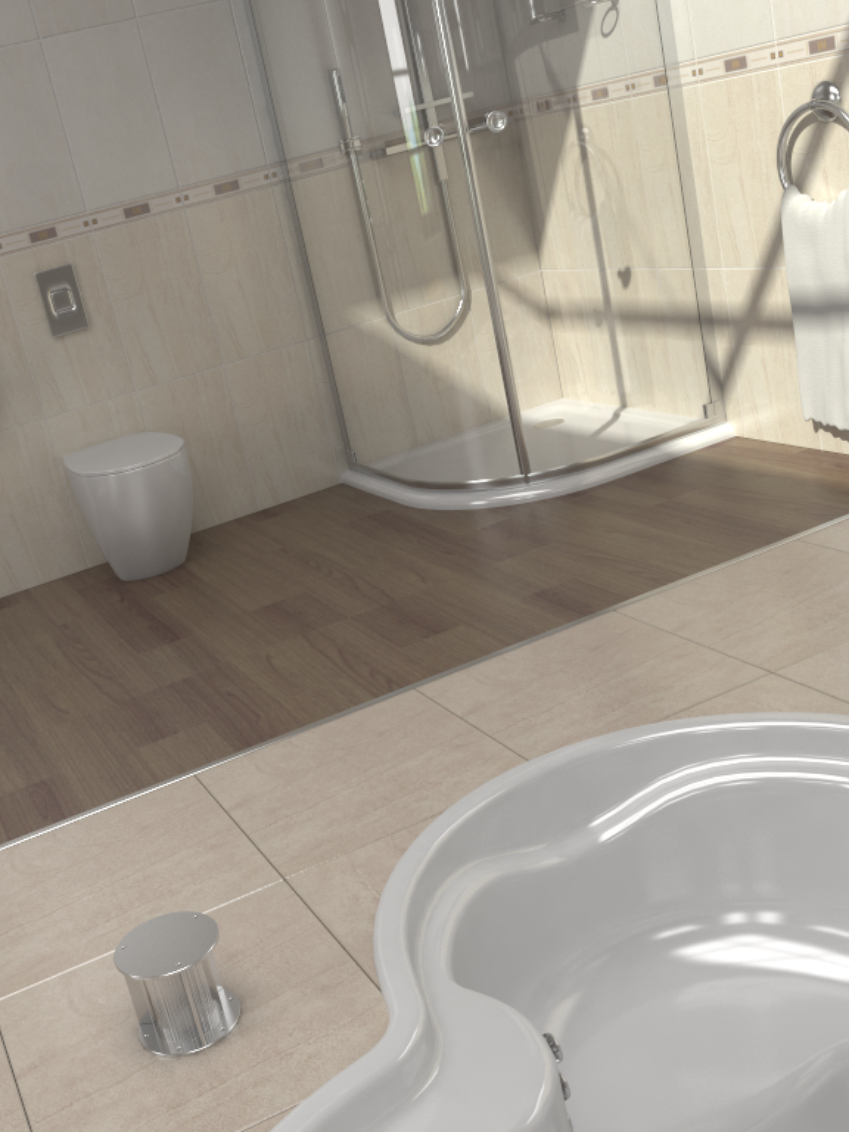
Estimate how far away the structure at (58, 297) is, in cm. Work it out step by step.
Endpoints: (54, 268), (71, 332)
True size: about 20.3 cm
Size in pixels = sqrt((71 - 54)^2 + (332 - 268)^2) = 66 px
Focal length: about 1310 px
Distance = focal length * true size / size in pixels = 1310 * 20.3 / 66 = 402.9 cm
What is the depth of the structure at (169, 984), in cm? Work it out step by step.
Endpoints: (156, 917), (201, 1049)
True size: about 19.6 cm
Size in pixels = sqrt((201 - 156)^2 + (1049 - 917)^2) = 139 px
Distance = focal length * true size / size in pixels = 1310 * 19.6 / 139 = 184.7 cm
